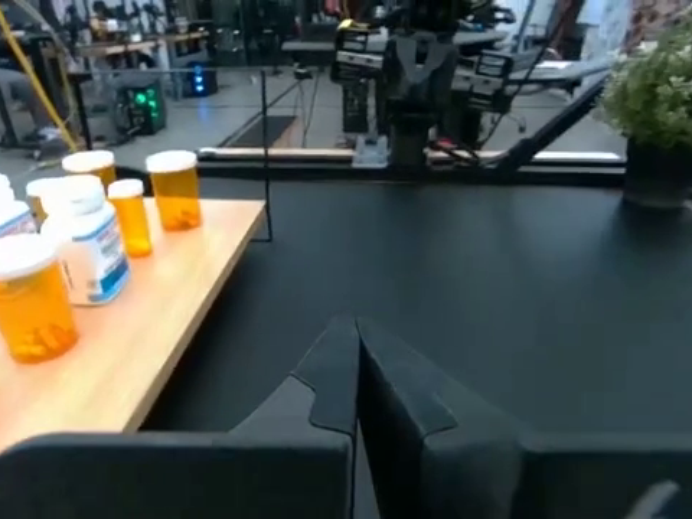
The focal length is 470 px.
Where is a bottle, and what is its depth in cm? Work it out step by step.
Position in the image: (81, 224)
Endpoints: (60, 181), (111, 299)
Apparent size = √((111 − 60)² + (299 − 181)²) = 129 px
Actual size ≈ 8.8 cm
Depth = focal length × actual size ÷ apparent size = 470 × 8.8 ÷ 129 = 32.1 cm
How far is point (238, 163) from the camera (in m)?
0.738
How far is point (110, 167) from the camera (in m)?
0.441
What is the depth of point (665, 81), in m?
0.497
